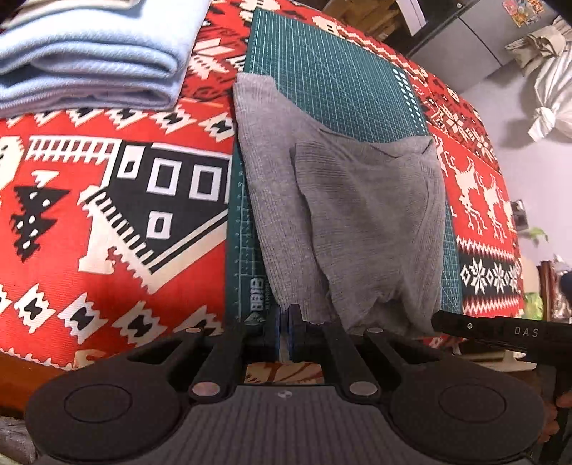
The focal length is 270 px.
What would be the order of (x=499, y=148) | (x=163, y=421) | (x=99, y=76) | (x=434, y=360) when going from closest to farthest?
(x=163, y=421) < (x=434, y=360) < (x=99, y=76) < (x=499, y=148)

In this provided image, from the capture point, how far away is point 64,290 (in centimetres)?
13.6

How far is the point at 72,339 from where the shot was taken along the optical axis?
13.1 cm

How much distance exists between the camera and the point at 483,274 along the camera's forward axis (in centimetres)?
33.9

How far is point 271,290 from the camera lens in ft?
0.65

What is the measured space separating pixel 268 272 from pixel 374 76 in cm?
35.6

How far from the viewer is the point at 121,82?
146 millimetres

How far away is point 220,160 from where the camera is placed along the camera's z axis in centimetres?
20.5

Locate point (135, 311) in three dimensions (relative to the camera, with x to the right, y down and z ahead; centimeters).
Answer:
(-10.2, 4.2, 15.6)

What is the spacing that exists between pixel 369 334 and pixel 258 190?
0.475ft

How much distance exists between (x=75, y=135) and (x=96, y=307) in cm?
14.3

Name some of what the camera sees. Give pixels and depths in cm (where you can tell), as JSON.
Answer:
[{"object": "green cutting mat", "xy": [336, 64], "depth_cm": 30.3}, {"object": "red tablecloth", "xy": [107, 222], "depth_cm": 15.9}, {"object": "grey knit sweater", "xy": [343, 214], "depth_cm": 22.4}, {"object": "knotted pale bag", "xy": [551, 96]}]

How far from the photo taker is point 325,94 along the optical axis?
0.901ft

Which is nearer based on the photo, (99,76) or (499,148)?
(99,76)

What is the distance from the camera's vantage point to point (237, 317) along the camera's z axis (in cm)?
18.4

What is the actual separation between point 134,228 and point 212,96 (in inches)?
5.61

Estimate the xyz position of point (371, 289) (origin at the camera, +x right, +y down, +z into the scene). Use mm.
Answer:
(71, 34, 212)

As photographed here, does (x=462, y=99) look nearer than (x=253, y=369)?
No
